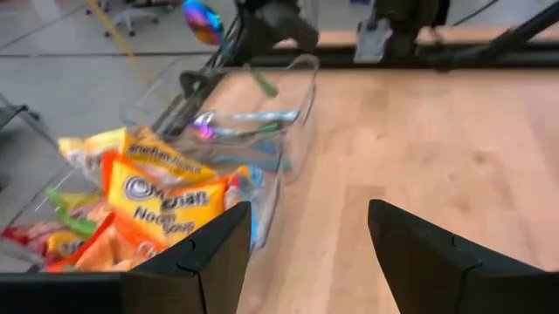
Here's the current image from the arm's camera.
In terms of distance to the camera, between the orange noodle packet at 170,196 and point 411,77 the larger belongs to point 411,77.
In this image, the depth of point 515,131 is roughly 39 cm.
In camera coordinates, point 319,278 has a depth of 30 cm.
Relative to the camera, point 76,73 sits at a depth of 290 cm.
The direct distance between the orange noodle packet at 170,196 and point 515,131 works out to 45 cm.
